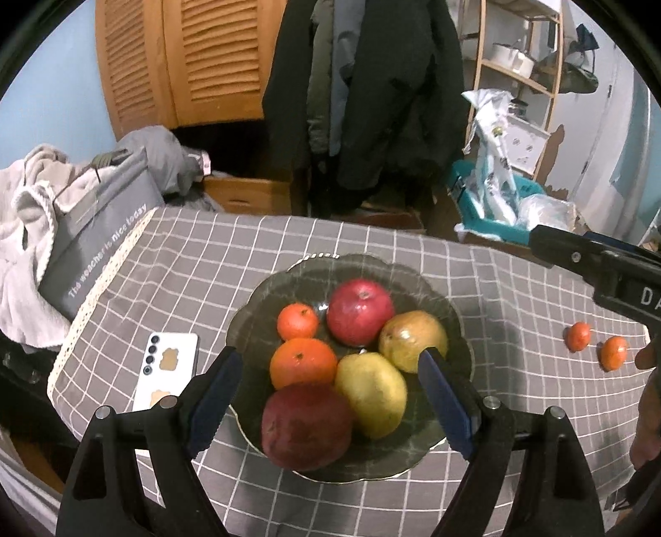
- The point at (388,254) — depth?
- 35.0cm
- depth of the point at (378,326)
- 24.6cm
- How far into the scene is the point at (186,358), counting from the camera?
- 25.1cm
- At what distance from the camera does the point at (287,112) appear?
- 49.8cm
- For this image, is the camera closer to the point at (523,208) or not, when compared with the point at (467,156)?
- yep
